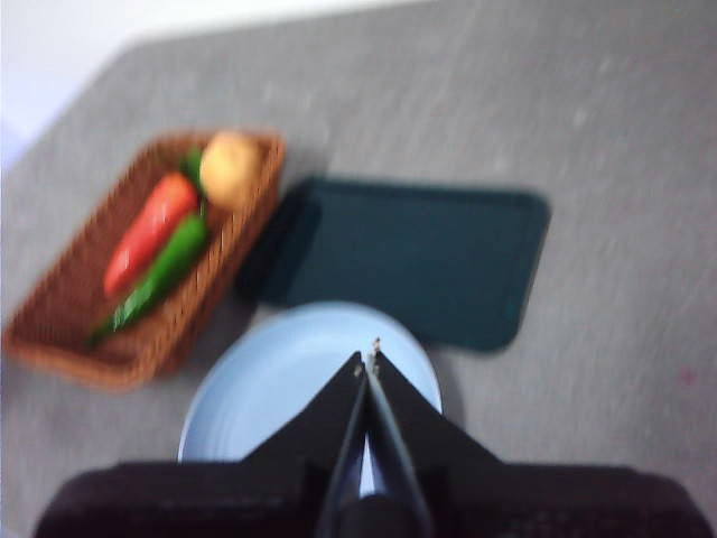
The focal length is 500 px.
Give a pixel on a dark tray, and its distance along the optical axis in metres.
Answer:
[431,263], 0.432 metres

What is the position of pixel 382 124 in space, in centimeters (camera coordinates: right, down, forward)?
(1.7, -15.9, 56.5)

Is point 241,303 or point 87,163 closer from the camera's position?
point 241,303

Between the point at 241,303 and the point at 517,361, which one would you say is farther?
the point at 241,303

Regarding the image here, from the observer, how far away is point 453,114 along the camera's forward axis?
1.759ft

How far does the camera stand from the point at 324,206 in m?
0.514

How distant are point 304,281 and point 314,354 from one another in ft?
0.254

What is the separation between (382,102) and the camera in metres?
0.588

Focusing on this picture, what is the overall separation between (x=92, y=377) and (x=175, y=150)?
273 millimetres

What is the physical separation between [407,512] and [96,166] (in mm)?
768

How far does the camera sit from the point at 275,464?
60 mm

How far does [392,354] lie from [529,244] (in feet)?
0.469

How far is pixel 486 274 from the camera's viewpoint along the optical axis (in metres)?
0.409

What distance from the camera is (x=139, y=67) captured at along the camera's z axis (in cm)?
86.5

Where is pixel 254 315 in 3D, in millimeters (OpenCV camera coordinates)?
(-104, 45, 468)

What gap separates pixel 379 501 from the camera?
74mm

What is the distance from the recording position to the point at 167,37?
90.2 cm

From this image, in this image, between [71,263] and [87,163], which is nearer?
[71,263]
